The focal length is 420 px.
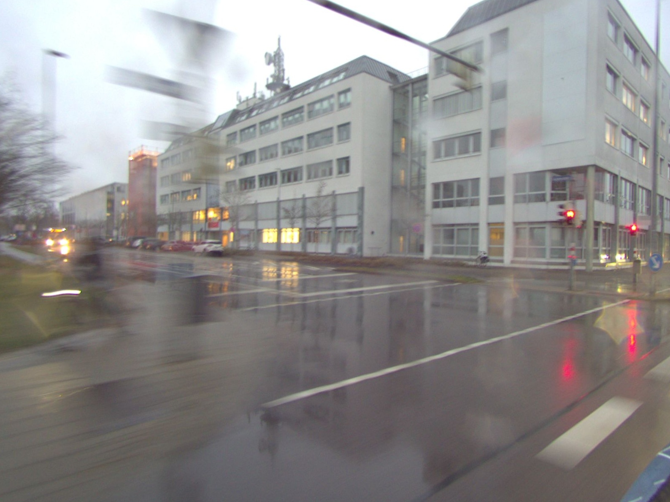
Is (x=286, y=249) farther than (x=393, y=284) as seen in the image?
Yes

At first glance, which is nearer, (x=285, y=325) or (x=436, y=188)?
(x=436, y=188)

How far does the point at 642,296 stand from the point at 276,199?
45102 millimetres

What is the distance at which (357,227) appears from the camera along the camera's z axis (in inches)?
1722

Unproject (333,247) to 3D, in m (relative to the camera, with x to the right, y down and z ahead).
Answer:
(-0.13, -0.37, 45.88)

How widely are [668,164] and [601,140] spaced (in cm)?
2118

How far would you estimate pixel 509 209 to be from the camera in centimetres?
3127

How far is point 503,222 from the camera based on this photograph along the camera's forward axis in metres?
35.0

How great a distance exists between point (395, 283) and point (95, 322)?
12.1m

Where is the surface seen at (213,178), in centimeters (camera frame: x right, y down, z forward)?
(-1971, -1144, 6800)

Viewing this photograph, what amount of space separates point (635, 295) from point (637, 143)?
27.8 m

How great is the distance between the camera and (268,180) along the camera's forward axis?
55906mm

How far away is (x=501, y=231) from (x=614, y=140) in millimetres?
10071

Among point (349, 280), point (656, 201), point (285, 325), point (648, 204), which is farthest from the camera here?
point (285, 325)

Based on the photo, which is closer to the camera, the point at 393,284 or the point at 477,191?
the point at 393,284

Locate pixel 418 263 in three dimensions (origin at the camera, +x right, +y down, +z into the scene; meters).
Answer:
(6.36, 0.92, 31.79)

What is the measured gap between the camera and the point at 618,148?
97.3 ft

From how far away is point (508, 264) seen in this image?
3122 cm

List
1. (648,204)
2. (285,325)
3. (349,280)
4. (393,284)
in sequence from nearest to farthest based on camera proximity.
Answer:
(393,284)
(349,280)
(648,204)
(285,325)

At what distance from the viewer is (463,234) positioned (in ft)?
114

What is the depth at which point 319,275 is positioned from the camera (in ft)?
66.5

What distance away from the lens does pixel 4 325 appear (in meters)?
7.17

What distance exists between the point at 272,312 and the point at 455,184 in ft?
92.6
